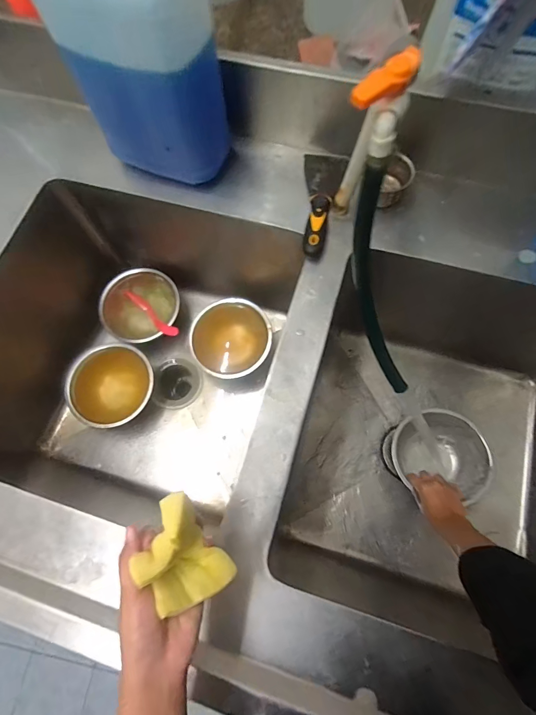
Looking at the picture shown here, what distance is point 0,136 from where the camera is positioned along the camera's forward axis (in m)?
0.609

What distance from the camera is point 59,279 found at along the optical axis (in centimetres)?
71.0

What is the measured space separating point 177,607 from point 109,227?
685 mm

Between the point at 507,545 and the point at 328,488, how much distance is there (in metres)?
0.332

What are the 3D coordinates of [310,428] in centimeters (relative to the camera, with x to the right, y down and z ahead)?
(8.9, 14.8, 72.9)

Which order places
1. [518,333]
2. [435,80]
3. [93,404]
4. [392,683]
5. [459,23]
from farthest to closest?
[93,404] → [518,333] → [435,80] → [459,23] → [392,683]

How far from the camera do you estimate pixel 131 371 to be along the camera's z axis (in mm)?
784

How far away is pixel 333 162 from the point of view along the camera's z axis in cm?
57.5

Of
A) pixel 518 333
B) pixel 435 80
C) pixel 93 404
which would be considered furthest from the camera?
pixel 93 404

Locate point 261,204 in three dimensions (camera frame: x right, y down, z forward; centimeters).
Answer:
(-1.0, -24.0, 55.1)

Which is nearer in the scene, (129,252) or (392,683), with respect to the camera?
(392,683)

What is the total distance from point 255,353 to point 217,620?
0.490m

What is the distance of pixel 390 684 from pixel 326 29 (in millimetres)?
974

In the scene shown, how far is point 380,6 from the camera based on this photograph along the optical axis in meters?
0.589

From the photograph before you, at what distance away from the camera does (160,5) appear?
0.357 meters

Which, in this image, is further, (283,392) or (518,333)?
(518,333)

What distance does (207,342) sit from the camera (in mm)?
771

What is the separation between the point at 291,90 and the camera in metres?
0.531

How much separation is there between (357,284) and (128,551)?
1.254ft

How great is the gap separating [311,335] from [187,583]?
309mm

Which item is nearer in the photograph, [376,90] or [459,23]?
[376,90]

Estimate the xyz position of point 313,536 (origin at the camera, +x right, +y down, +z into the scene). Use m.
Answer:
(0.084, 0.334, 0.655)

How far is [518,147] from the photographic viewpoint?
515 millimetres
